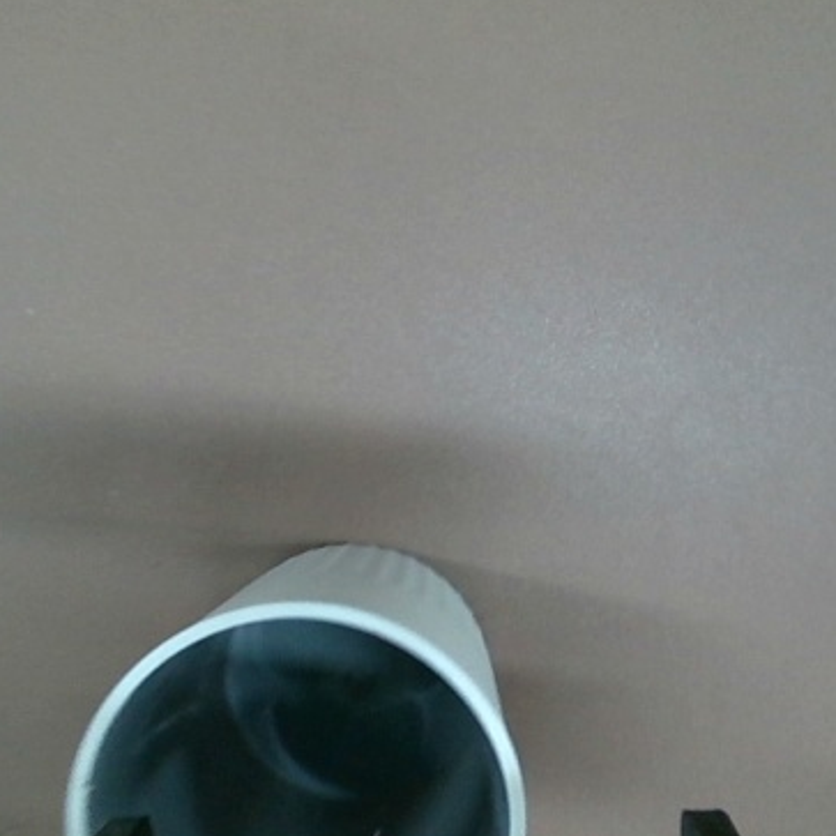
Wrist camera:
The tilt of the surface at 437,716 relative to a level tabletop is 15°.
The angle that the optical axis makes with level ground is 87°.
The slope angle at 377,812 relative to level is 86°.
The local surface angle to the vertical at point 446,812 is 0°.
